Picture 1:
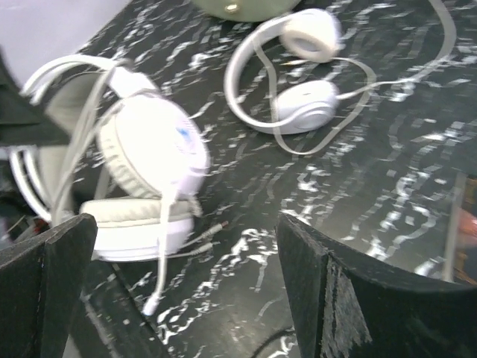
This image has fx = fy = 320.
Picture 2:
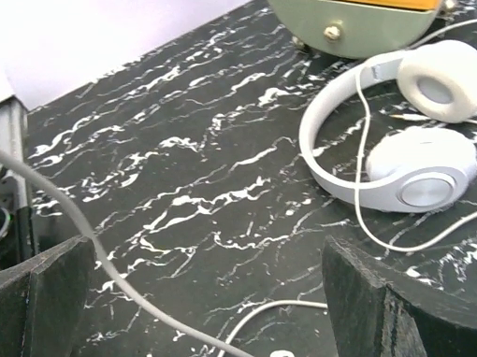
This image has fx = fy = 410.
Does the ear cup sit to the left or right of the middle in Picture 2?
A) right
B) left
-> A
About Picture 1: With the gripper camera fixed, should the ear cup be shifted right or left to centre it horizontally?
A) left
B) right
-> B
